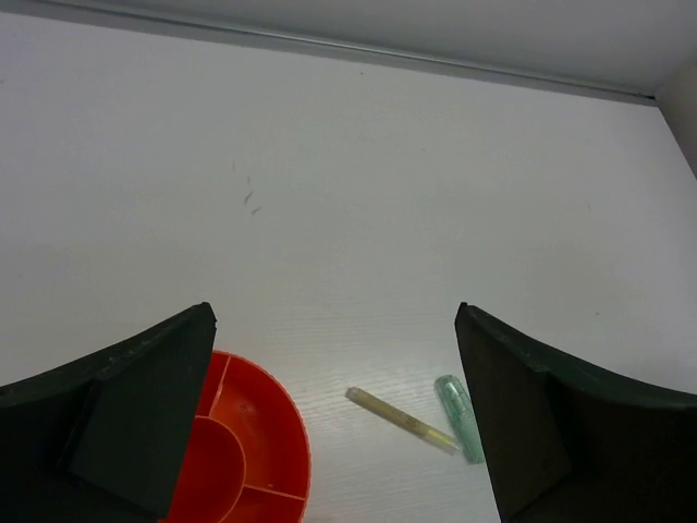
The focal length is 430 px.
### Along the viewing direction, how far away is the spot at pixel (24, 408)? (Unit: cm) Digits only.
6.6

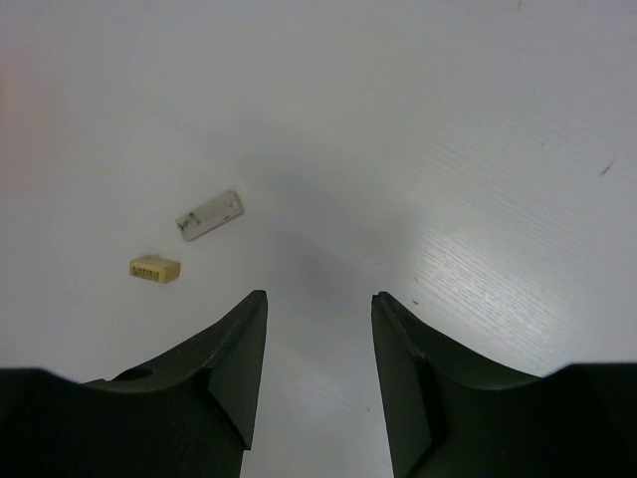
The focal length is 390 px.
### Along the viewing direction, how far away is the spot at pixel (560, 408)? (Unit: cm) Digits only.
3.8

